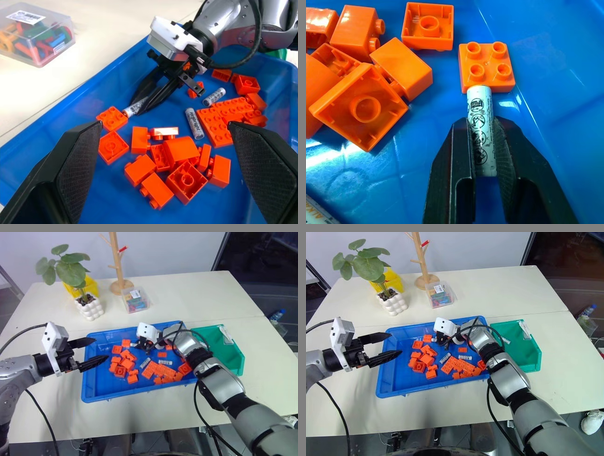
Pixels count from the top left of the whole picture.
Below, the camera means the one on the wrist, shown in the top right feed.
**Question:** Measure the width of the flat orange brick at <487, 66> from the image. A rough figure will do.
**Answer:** 3 centimeters.

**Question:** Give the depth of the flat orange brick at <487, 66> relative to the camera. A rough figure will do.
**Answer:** 12 centimeters.

